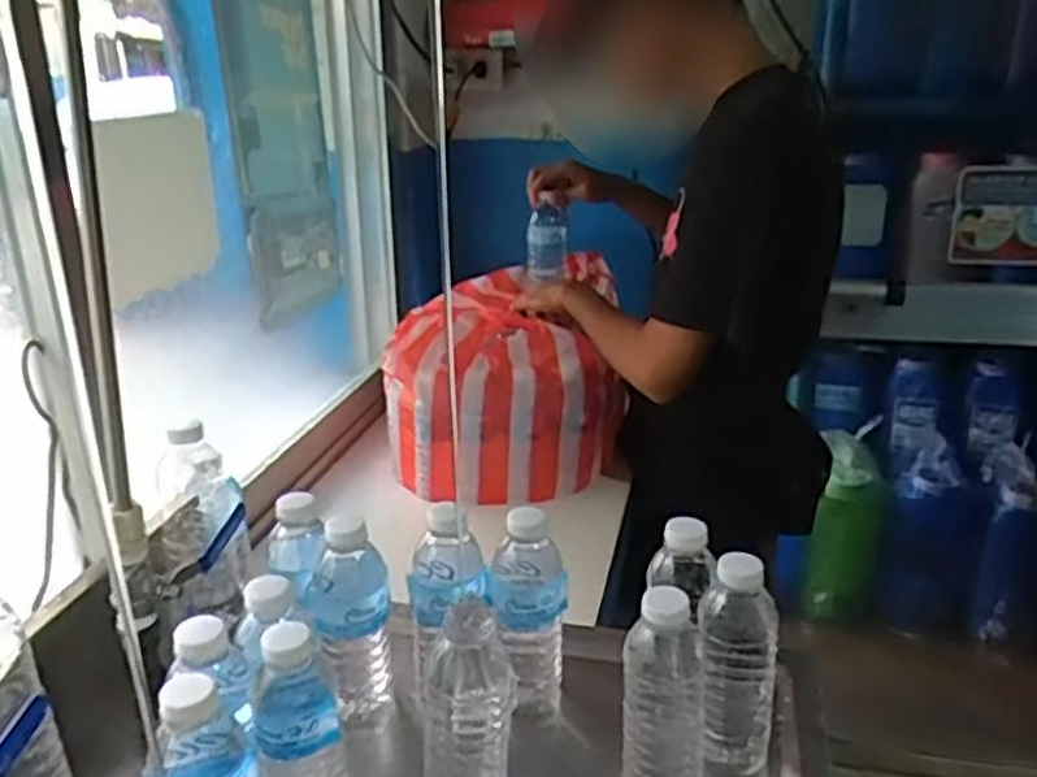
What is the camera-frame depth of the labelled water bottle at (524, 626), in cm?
74.2
